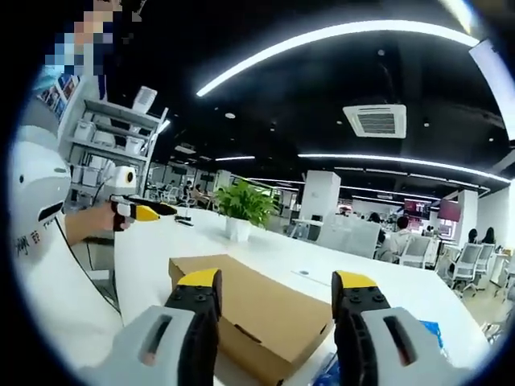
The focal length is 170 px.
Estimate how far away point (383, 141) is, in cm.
282.6
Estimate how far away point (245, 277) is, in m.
0.294
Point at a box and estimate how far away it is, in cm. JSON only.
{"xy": [272, 326], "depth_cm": 16.2}
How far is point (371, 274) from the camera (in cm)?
63.0
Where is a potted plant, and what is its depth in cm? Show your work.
Location: (245, 207)
Opposite edges: (226, 216), (272, 202)
Size in the image = √((272 − 226)² + (216 − 202)²) = 48 px
Actual size ≈ 26.7 cm
Depth = focal length × actual size / size in the image = 170 × 26.7 / 48 = 94.6 cm
